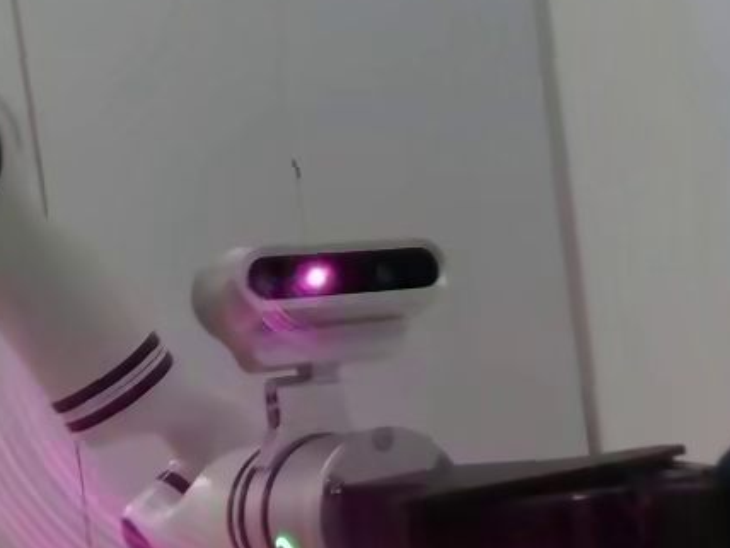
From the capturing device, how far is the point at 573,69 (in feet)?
4.455

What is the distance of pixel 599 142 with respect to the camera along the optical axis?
1.303 meters

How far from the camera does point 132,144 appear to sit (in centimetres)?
144.4

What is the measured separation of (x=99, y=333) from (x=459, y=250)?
3.278ft

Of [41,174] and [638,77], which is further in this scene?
[41,174]

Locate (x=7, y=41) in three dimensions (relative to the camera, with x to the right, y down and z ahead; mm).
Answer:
(-502, -327, 1438)

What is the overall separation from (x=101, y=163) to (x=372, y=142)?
0.384 m

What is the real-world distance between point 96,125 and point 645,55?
2.462ft

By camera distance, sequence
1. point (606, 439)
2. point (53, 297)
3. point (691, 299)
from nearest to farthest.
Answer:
1. point (53, 297)
2. point (691, 299)
3. point (606, 439)

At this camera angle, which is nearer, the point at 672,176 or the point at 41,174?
the point at 672,176

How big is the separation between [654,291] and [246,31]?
2.165ft

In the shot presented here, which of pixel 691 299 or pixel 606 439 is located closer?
pixel 691 299

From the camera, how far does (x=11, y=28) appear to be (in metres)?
1.439

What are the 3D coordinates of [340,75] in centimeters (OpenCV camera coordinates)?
(-3.5, -27.9, 144.6)

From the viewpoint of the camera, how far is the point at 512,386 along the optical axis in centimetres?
145.9

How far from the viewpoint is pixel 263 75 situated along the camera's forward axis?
1444mm

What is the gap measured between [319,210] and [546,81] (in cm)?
36.5

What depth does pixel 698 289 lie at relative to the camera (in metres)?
1.087

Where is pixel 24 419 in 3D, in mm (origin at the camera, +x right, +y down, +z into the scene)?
(-482, 205, 1458)

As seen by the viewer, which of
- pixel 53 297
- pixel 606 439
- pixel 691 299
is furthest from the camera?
pixel 606 439

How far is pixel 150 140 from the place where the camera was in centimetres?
144.4

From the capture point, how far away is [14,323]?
475 mm

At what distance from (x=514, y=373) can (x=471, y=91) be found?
1.310ft
